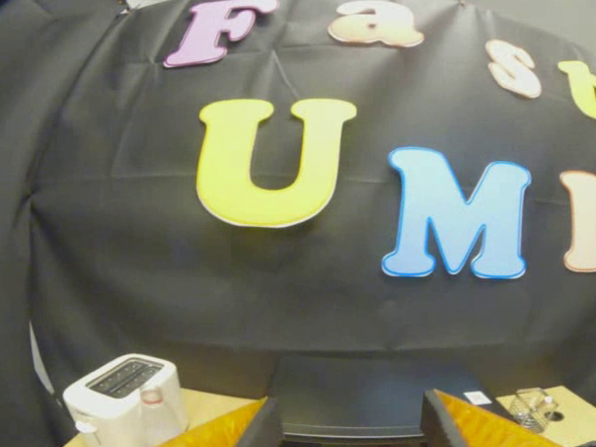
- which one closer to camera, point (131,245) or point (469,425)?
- point (469,425)
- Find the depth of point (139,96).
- 72 cm
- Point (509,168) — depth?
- 63 cm
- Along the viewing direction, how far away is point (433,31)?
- 67 cm
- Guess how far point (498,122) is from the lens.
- 65 cm
